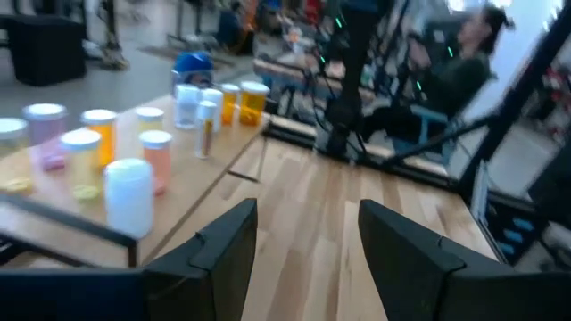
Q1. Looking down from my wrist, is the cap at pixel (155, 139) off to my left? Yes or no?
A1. Yes.

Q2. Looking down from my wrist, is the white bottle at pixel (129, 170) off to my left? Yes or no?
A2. Yes.

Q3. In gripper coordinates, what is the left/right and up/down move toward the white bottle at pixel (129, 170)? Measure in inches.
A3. Move the gripper 5.0 inches to the left and 0.9 inches down.

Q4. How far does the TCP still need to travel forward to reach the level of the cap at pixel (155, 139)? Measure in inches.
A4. It's 6.1 inches.

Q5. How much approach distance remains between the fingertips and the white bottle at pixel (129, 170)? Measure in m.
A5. Still 0.101 meters.

